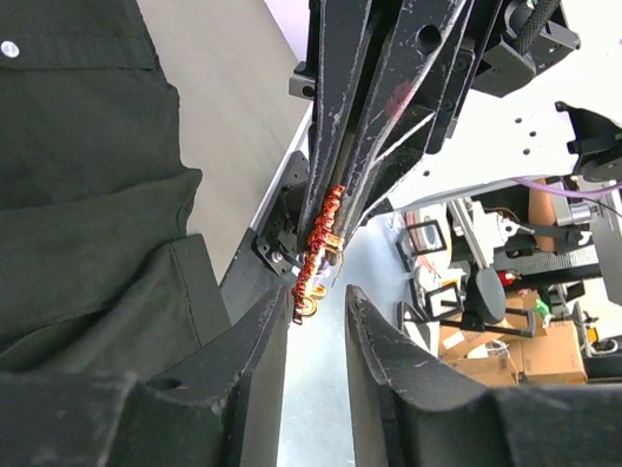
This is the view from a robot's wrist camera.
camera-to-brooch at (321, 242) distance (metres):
0.149
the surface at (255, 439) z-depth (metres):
0.069
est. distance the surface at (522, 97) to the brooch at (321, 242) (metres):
0.397
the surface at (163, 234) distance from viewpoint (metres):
0.424
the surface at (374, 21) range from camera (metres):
0.155
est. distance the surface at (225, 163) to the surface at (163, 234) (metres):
0.140
